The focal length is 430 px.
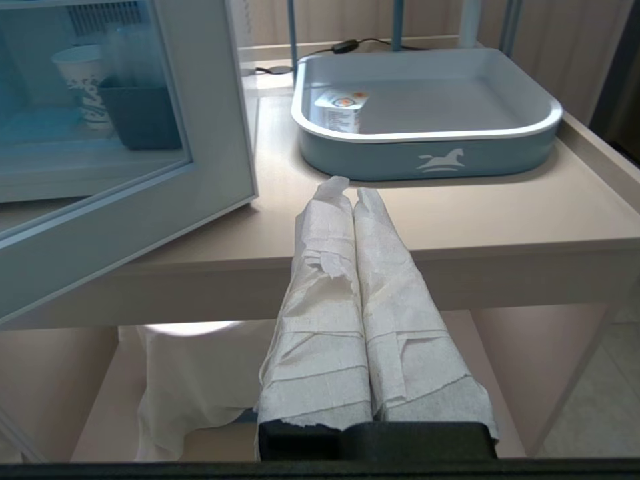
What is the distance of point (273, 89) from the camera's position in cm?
79.8

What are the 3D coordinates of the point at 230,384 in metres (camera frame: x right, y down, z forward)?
(-0.154, 0.246, 0.733)

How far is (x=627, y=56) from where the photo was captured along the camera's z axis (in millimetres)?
1965

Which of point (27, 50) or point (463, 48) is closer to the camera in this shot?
point (27, 50)

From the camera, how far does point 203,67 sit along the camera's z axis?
1.281 ft

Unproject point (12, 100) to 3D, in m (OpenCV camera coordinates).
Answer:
(-0.433, -0.197, 0.597)

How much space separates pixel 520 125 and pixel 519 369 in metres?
0.433

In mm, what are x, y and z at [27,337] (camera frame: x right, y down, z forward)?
(-473, 157, 684)

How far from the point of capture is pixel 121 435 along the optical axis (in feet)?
2.657

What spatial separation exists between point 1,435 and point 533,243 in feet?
2.988

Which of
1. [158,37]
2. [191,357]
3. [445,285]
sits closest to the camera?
[158,37]

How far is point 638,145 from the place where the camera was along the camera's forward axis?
84.06 inches

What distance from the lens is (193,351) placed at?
697 mm

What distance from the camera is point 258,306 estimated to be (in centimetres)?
48.2

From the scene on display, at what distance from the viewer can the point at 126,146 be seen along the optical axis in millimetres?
504

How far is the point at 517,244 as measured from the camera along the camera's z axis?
1.462 feet

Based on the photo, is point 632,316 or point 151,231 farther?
point 632,316

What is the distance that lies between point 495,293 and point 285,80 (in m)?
0.577

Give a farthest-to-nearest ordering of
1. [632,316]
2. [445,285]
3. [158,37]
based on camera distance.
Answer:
[632,316]
[445,285]
[158,37]

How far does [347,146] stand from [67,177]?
0.330 m

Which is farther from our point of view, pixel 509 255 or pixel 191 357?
pixel 191 357

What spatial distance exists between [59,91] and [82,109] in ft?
0.463

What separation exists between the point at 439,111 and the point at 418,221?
0.988 feet
